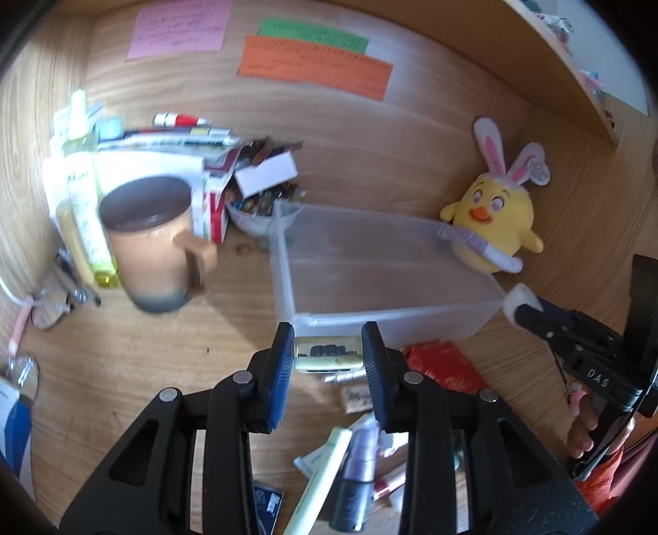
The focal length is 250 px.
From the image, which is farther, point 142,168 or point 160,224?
point 142,168

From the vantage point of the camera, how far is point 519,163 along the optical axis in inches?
13.33

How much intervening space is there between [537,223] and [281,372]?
50.3 cm

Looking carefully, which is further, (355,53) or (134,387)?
(355,53)

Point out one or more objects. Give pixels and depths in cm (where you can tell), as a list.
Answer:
- grey bottle (357, 465): 13.2 cm
- clear plastic bin (283, 264)
- yellow chick plush (493, 218): 34.0 cm
- lidded tan mug (152, 247): 16.1 cm
- roll (519, 297): 16.8 cm
- red packet (440, 362): 20.5 cm

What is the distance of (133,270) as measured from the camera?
0.166 metres

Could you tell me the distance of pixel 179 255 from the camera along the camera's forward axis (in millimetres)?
188

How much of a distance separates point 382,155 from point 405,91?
0.378ft

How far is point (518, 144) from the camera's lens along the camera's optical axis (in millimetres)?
371

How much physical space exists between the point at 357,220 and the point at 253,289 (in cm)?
15.0

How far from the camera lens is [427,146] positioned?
0.372 m

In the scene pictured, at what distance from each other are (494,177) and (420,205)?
156 millimetres

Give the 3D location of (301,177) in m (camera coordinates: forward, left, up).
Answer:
(0.373, 0.043, 0.137)

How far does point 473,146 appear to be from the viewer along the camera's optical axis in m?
0.378

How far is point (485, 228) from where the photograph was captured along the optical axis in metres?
0.349

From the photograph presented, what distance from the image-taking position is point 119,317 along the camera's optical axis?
0.634 feet

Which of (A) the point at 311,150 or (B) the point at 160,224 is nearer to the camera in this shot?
(B) the point at 160,224

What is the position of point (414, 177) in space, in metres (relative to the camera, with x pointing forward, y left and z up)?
(0.411, -0.152, 0.157)
